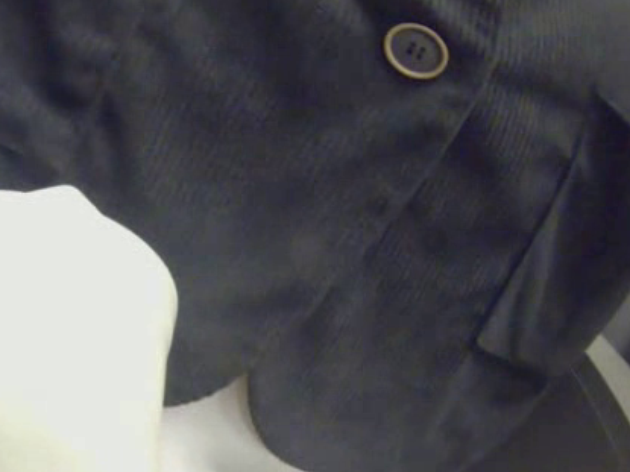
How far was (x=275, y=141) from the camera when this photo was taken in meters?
0.153

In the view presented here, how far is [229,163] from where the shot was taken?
152mm

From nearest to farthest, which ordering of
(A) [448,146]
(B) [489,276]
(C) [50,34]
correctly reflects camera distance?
(C) [50,34] < (A) [448,146] < (B) [489,276]

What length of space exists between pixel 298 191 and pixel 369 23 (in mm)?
69

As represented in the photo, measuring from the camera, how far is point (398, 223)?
17.6 centimetres

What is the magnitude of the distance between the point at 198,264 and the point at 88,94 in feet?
0.237

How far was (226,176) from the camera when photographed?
0.502 ft

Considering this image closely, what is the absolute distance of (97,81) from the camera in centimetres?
13.9

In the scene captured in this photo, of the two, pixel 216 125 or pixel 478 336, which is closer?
pixel 216 125

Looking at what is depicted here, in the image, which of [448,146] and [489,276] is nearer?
[448,146]

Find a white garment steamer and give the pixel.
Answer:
[26,377]

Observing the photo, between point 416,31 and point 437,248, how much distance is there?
8.6 centimetres

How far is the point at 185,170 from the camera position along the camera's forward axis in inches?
5.89

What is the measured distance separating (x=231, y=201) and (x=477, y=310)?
0.119 metres

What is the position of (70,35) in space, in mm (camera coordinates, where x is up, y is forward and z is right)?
(77, 134, -67)

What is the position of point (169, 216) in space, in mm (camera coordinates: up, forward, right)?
(7, 152, -45)

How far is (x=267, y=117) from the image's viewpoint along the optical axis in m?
0.150

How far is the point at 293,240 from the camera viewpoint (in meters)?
0.161

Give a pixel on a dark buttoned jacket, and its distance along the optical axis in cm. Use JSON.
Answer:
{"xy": [193, 73], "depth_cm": 14.4}
